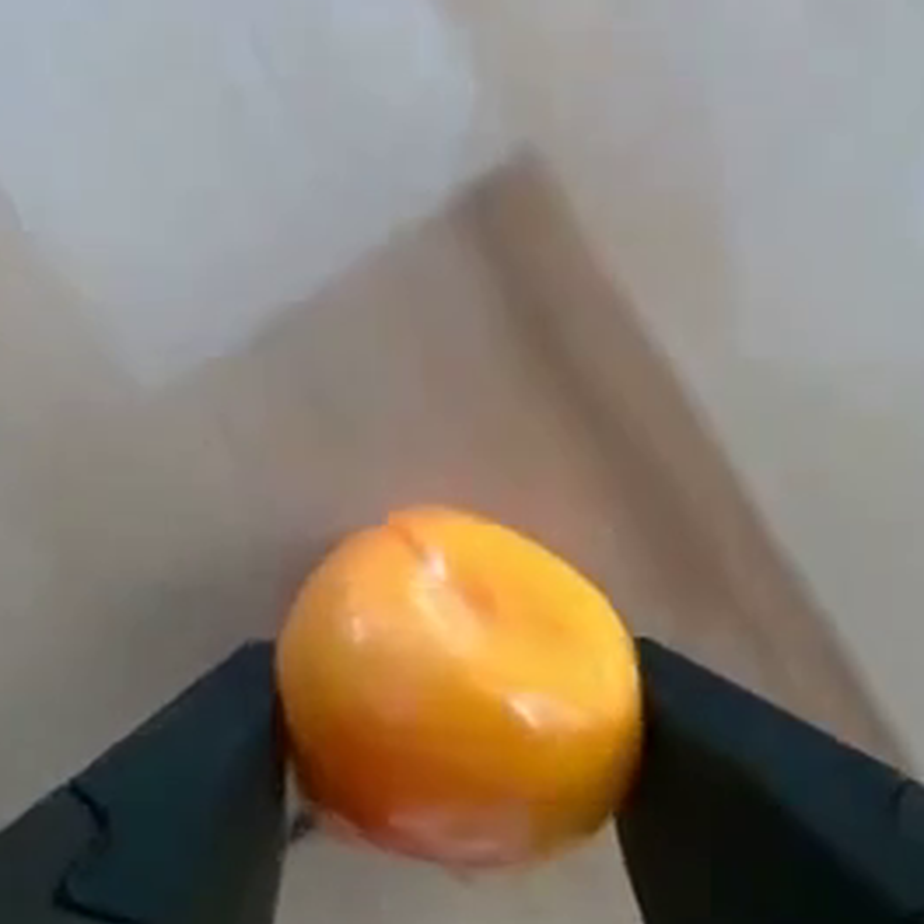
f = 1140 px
> What's the depth of the small orange in this frame in cm? No need to be exact. Write numbers in words.
Eight centimetres
> Tell me if the small orange would slide into a 6 centimetres opening without touching the sides.
Yes
